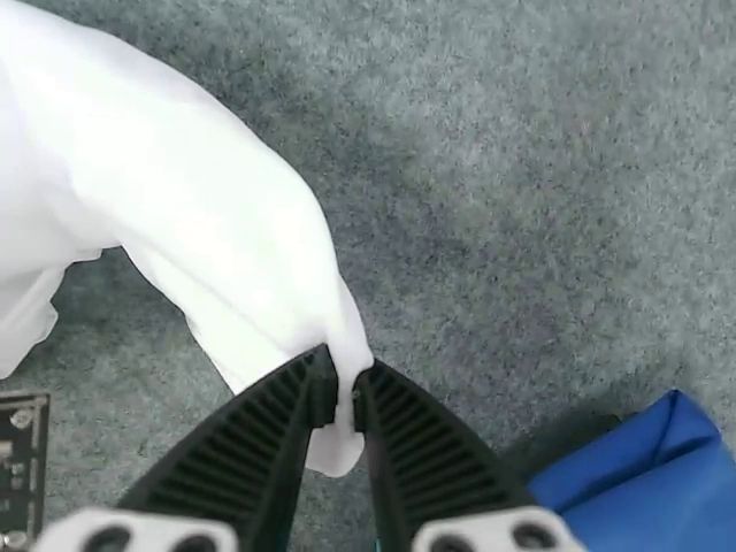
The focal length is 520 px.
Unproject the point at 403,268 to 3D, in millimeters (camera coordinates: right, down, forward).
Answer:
(11, -4, 241)

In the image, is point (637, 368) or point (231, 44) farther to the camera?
point (637, 368)

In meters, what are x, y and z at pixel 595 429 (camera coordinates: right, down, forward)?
(0.118, 0.084, 0.285)

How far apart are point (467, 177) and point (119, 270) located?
156 mm

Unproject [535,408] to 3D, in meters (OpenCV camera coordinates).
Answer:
(0.082, 0.069, 0.272)

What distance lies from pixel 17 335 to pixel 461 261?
0.603ft

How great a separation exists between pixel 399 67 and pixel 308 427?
17.1 centimetres

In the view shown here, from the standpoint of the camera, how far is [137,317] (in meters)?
0.214

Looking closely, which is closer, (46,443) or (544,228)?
(46,443)

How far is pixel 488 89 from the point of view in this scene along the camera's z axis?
9.45 inches

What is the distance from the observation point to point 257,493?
0.274 ft

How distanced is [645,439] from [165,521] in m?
0.230

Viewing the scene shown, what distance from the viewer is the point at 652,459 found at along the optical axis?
235mm

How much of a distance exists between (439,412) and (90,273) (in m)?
0.165

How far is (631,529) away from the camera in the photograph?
218mm

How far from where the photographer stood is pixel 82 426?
0.704 feet

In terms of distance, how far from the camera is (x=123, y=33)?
0.198m

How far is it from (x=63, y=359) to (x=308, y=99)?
0.477 ft

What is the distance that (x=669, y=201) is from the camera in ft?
0.909

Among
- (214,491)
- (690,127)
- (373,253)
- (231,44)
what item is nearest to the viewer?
(214,491)

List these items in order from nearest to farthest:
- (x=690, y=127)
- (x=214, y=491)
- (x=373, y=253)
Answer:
(x=214, y=491) → (x=373, y=253) → (x=690, y=127)

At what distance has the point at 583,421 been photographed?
28.2 cm

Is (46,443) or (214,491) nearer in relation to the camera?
(214,491)
